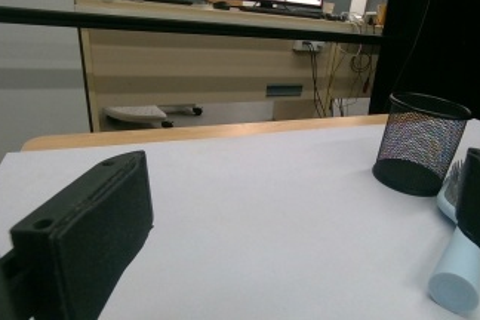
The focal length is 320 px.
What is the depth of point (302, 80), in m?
1.671
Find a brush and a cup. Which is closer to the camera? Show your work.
Brush: at (457, 279), depth ≈ 21.7 cm
Cup: at (420, 144), depth ≈ 34.8 cm
Compare the depths: 21.7 < 34.8
Closer to the camera: brush
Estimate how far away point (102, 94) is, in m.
1.311
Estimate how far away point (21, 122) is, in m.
1.185
